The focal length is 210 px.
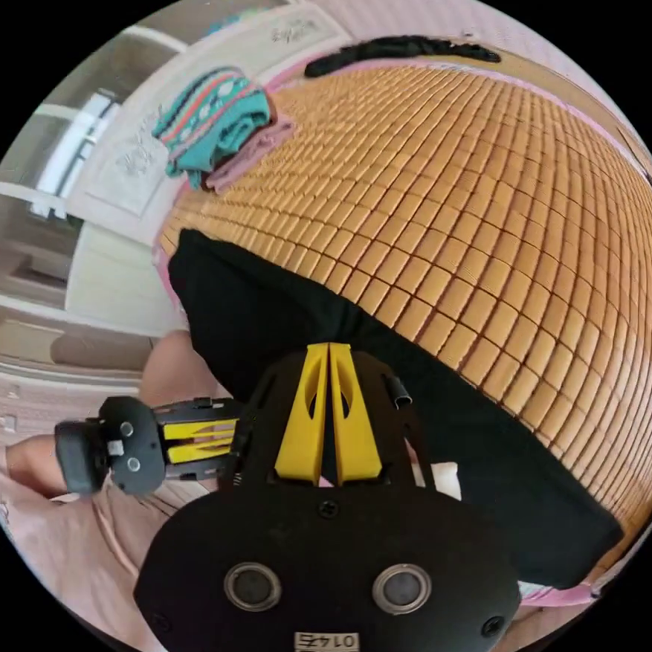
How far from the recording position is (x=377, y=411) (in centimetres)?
7.3

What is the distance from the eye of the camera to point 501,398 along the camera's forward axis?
0.138m

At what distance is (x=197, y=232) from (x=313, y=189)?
0.317m

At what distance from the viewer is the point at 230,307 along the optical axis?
0.310 m

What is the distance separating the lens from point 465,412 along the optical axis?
15.1 cm

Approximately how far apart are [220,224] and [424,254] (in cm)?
41.9

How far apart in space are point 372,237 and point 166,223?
0.934 meters

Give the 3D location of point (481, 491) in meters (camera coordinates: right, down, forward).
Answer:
(0.145, 0.149, 0.119)

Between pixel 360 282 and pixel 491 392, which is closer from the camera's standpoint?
pixel 491 392

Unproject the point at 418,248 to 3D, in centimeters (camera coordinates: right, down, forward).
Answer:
(9.8, -8.4, 20.4)

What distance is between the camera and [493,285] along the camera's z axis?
162 millimetres

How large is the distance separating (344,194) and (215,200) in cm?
39.7

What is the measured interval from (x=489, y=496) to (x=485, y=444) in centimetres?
5.7

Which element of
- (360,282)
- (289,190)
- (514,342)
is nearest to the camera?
(514,342)

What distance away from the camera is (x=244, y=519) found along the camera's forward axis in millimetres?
36

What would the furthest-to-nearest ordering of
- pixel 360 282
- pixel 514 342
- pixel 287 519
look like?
1. pixel 360 282
2. pixel 514 342
3. pixel 287 519

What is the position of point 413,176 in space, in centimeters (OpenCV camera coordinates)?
(11.3, -19.9, 22.3)

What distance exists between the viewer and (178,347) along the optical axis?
0.387 m

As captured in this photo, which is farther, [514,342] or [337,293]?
[337,293]

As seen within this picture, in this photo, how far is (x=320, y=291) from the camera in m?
0.235

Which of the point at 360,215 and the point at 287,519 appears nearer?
the point at 287,519

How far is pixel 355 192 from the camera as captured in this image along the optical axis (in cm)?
25.3

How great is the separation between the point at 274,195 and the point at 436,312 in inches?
12.97
